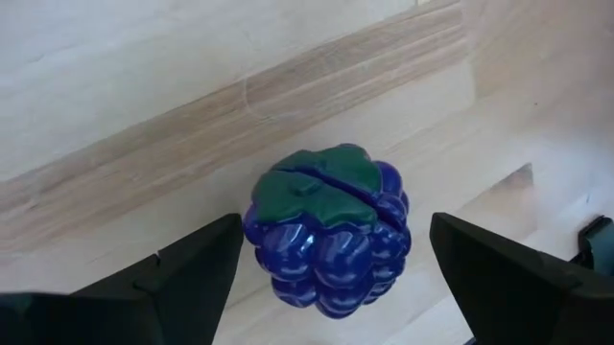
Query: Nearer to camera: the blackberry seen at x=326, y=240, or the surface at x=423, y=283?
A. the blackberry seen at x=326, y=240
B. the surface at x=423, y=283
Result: A.
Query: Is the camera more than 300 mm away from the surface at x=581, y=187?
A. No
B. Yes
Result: A.
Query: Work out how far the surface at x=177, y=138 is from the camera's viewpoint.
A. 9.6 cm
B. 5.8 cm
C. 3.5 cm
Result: A.
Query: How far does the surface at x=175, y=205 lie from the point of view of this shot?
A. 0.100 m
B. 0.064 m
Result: A.
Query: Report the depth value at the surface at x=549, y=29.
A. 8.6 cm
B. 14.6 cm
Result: B.
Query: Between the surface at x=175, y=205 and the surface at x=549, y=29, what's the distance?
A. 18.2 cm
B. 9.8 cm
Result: A.
